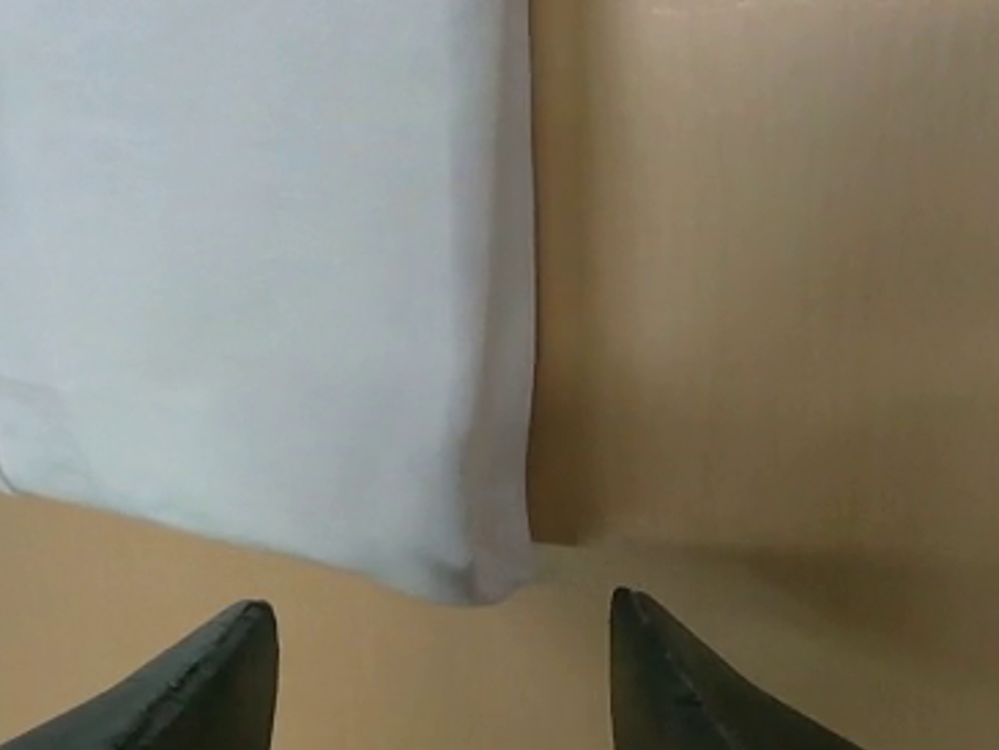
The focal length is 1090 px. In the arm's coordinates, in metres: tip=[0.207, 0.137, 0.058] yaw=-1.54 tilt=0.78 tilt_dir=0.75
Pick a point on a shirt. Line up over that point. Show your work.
Shirt: at (149, 173)
Where the gripper would land: (526, 566)
Offset right in the picture ≈ -0.064 m
Offset up in the picture ≈ 0.058 m
Picture right, in the arm's axes = (cos(yaw), sin(yaw)) = (cos(-1.54), sin(-1.54)) = (0.031, -1.000)
Picture up, in the arm's axes = (-sin(yaw), cos(yaw)) = (1.000, 0.031)
Move = offset right · picture right + offset up · picture up = -0.064 · (0.031, -1.000) + 0.058 · (1.000, 0.031) = (0.056, 0.066) m
Goal = tip + move = (0.207, 0.137) + (0.056, 0.066) = (0.263, 0.203) m
Distance to move = √(0.056² + 0.066²) = 0.087 m
Lined up before moving (within 0.02 m)? 0.087 ≥ 0.02, so no
